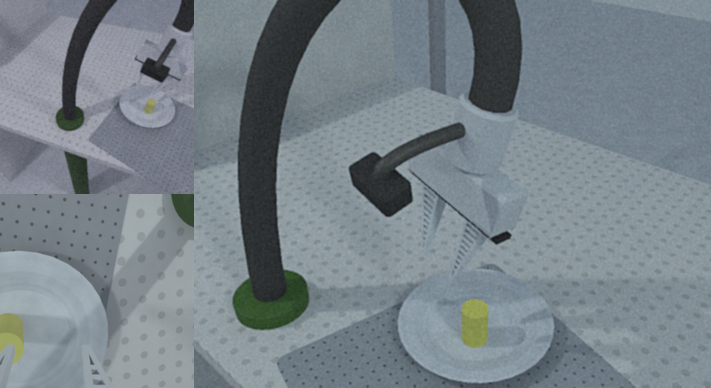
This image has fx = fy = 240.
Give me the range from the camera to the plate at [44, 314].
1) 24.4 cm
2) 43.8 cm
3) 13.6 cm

1

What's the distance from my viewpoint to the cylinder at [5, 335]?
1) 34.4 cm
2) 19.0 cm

2

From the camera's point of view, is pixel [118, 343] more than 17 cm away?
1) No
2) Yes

2

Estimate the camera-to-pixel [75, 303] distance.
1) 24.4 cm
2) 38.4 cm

1

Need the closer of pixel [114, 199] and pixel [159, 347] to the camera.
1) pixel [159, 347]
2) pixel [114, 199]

2

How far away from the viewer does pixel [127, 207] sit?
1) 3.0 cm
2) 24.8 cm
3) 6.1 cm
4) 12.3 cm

2

